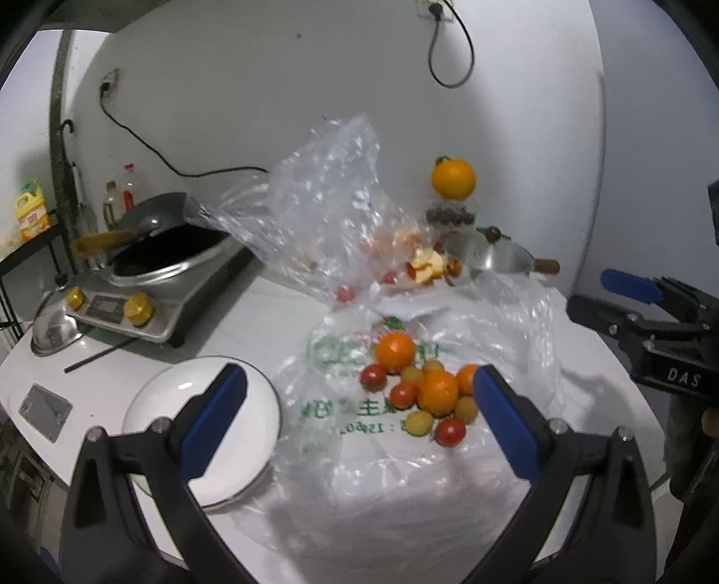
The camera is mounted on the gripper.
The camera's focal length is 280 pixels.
<question>Is point x=257, y=307 more remote from the camera than point x=476, y=316? Write 1 for yes and 0 for no.</question>
<answer>1</answer>
<question>Is point x=162, y=126 more remote from the camera than point x=468, y=469? Write 1 for yes and 0 for no.</question>
<answer>1</answer>
<question>Is point x=375, y=182 more remote from the camera than point x=524, y=382? Write 1 for yes and 0 for no.</question>
<answer>1</answer>
